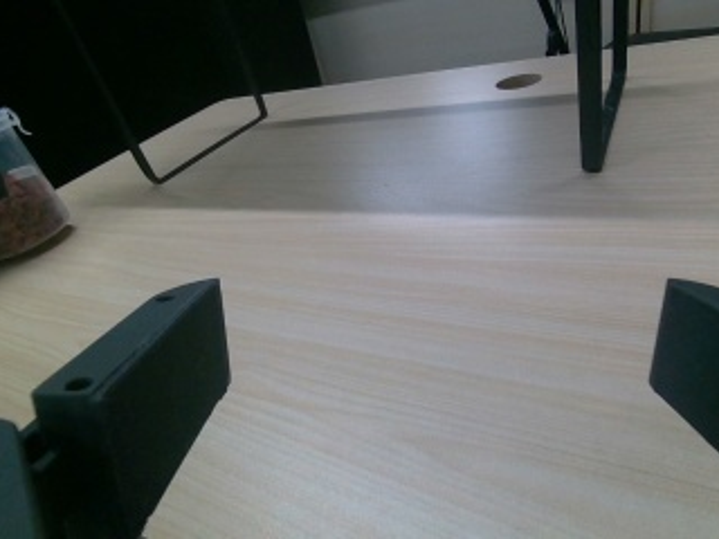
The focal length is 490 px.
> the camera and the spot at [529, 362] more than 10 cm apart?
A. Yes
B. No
A. Yes
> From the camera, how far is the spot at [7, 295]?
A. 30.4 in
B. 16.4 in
B. 16.4 in
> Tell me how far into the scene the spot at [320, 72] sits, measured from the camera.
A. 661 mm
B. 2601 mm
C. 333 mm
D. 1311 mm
B. 2601 mm
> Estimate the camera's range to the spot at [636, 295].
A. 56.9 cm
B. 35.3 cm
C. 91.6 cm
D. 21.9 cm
D. 21.9 cm
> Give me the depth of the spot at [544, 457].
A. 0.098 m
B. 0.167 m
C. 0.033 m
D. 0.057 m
B. 0.167 m
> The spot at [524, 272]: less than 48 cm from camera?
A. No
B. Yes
B. Yes
